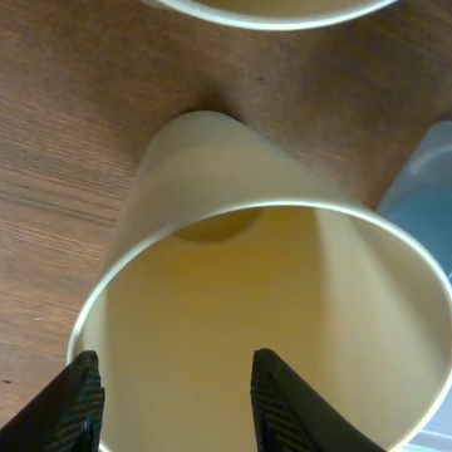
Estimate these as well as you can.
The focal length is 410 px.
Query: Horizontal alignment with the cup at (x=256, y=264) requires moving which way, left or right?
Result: Right
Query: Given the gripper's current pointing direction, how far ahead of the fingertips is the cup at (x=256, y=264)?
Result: 11.0 centimetres
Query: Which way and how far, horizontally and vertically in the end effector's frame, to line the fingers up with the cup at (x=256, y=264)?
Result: 3.9 centimetres to the right, 3.7 centimetres down
